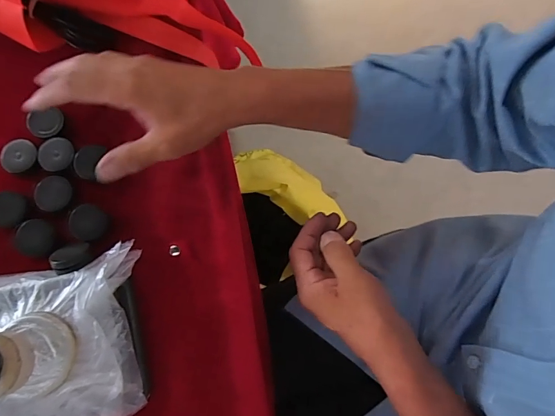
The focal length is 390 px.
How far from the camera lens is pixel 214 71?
294 millimetres

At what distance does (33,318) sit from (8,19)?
0.27 metres

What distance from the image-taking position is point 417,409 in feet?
0.96

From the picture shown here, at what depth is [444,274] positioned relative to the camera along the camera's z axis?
44.2 centimetres

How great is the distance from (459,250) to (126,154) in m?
0.38

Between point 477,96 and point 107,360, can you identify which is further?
point 477,96

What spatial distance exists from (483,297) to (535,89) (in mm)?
187

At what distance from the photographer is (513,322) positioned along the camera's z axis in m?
0.33

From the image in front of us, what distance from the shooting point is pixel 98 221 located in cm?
32.0

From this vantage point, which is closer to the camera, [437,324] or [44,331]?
[44,331]

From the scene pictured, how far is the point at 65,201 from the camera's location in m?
0.32

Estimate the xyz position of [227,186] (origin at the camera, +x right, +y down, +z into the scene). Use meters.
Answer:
(-0.047, -0.020, 0.354)

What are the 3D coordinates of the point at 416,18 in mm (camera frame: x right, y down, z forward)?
(461, -639, 1344)

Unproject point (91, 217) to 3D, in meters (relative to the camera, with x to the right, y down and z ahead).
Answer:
(-0.162, 0.009, 0.320)

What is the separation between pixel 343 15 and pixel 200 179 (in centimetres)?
126.4

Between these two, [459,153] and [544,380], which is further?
[459,153]

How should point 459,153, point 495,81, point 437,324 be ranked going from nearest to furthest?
point 495,81, point 459,153, point 437,324

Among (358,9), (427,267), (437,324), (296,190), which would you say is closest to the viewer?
(437,324)

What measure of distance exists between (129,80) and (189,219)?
123 millimetres

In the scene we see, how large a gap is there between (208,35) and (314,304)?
28.3cm

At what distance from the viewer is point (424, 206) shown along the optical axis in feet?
3.59

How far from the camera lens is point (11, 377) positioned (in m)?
0.21

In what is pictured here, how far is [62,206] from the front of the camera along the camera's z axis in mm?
322
